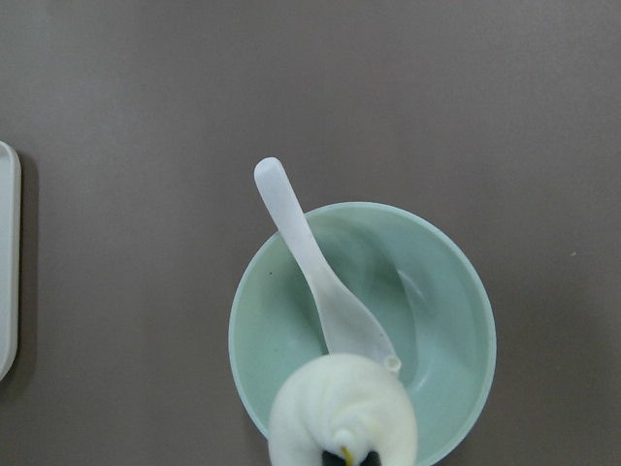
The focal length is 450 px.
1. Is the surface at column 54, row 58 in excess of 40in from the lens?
no
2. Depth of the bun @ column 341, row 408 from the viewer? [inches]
The camera is separated from the bun @ column 341, row 408 by 6.2in.
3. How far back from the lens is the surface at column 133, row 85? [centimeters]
The surface at column 133, row 85 lies at roughly 37.9cm from the camera.
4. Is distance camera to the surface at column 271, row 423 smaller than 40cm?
yes
